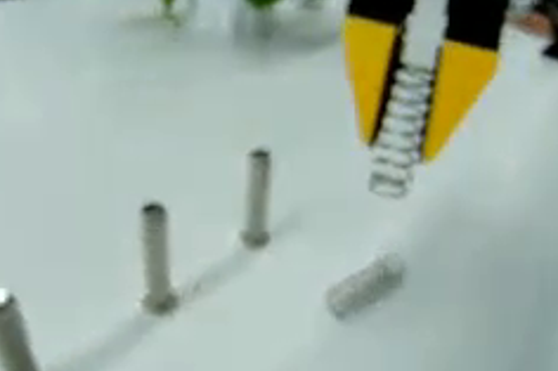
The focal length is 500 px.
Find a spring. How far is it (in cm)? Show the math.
Position in the image: (398, 145)
Opposite edges: (387, 194), (413, 67)
Span in the image = sqrt((413 - 387)**2 + (194 - 67)**2) = 130 px
True span ~ 5.1 cm
Distance = focal length * true span / span in the image = 500 * 5.1 / 130 = 19.6 cm
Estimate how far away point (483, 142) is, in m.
0.45
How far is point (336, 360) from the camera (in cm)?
21.8
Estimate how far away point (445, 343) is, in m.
0.23
